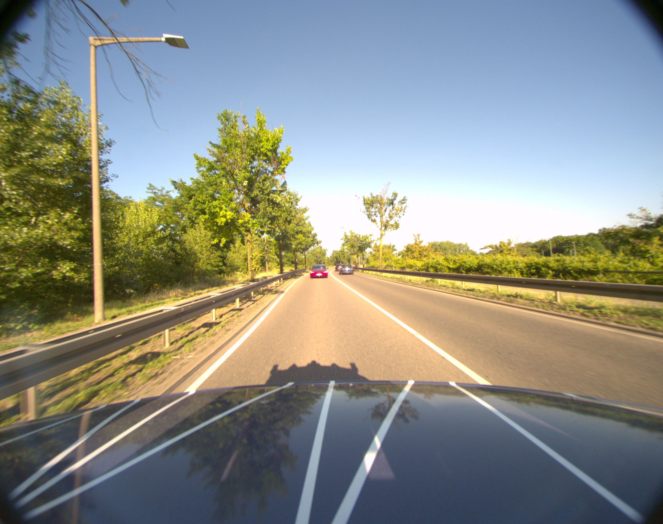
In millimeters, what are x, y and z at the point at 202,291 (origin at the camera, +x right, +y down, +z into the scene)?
(-8796, 1794, 15714)

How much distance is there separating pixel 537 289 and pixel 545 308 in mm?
610

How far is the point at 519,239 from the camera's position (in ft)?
64.9

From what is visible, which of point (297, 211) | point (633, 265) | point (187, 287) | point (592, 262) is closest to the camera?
point (633, 265)

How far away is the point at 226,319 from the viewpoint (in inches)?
275

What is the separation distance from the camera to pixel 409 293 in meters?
11.4

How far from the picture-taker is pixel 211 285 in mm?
18699

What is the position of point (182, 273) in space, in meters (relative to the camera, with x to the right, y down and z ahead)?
(-13.31, 0.80, 20.66)

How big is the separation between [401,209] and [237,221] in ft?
60.7

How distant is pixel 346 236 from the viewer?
46.8m

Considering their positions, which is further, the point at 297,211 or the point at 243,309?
the point at 297,211

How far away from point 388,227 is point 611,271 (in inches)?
670

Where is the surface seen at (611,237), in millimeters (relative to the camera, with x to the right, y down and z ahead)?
(11972, -1169, 10001)

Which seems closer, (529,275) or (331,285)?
(529,275)

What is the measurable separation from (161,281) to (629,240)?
82.0ft

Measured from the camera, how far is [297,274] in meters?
32.1

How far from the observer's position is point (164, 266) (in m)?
15.9

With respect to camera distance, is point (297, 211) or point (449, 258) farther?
point (297, 211)

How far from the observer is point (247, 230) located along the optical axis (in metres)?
12.5

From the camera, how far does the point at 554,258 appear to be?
35.5 feet

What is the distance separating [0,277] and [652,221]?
68.7 ft

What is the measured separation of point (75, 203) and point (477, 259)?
21.1 metres

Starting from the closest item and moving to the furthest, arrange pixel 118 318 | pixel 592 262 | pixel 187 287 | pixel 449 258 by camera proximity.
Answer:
1. pixel 118 318
2. pixel 592 262
3. pixel 187 287
4. pixel 449 258
